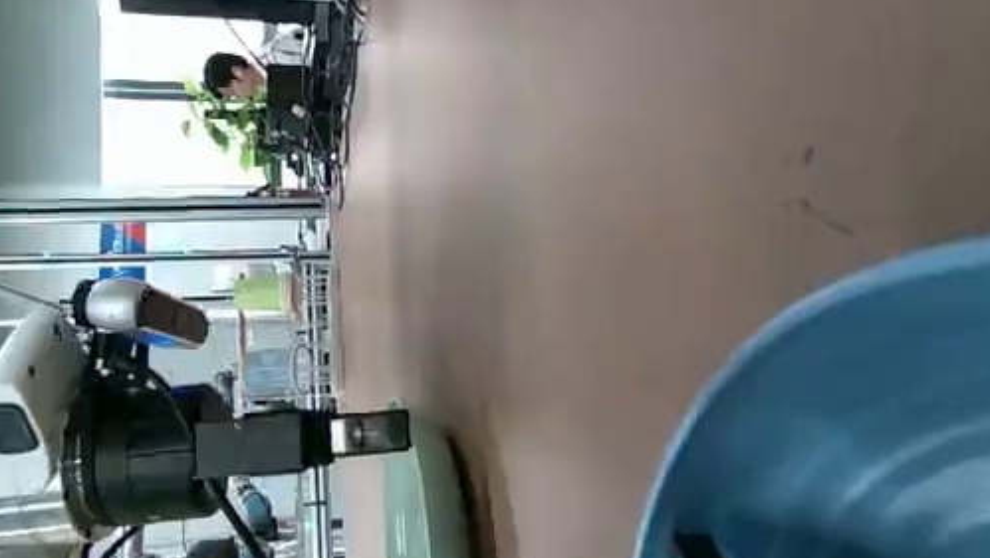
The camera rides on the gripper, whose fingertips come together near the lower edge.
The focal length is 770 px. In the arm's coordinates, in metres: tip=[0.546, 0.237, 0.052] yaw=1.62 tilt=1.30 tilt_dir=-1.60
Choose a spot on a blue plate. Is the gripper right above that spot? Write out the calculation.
Blue plate: pixel (907, 467)
Where the gripper would land: (718, 513)
Error right in the image ≈ 0.055 m
Error up in the image ≈ 0.026 m
Image right, in the arm's axes = (cos(yaw), sin(yaw)) = (cos(1.62), sin(1.62)) = (-0.049, 0.999)
Image up, in the arm's axes = (-sin(yaw), cos(yaw)) = (-0.999, -0.049)
Move = error right · image right + error up · image up = 0.055 · (-0.049, 0.999) + 0.026 · (-0.999, -0.049) = (-0.029, 0.054) m
New position = tip + move = (0.546, 0.237) + (-0.029, 0.054) = (0.517, 0.291) m
Distance to move = √((-0.029)² + 0.054²) = 0.061 m
Lined up (within 0.02 m)? 0.061 ≥ 0.02, so no
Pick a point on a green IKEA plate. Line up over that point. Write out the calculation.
Green IKEA plate: pixel (427, 527)
Where the gripper would land: (718, 513)
Error right in the image ≈ -0.234 m
Error up in the image ≈ -0.084 m
Image right, in the arm's axes = (cos(yaw), sin(yaw)) = (cos(1.62), sin(1.62)) = (-0.049, 0.999)
Image up, in the arm's axes = (-sin(yaw), cos(yaw)) = (-0.999, -0.049)
Move = error right · image right + error up · image up = -0.234 · (-0.049, 0.999) + (-0.084) · (-0.999, -0.049) = (0.095, -0.230) m
New position = tip + move = (0.546, 0.237) + (0.095, -0.230) = (0.641, 0.007) m
Distance to move = √(0.095² + (-0.230)²) = 0.249 m
Already lined up (within 0.02 m)? 0.249 ≥ 0.02, so no
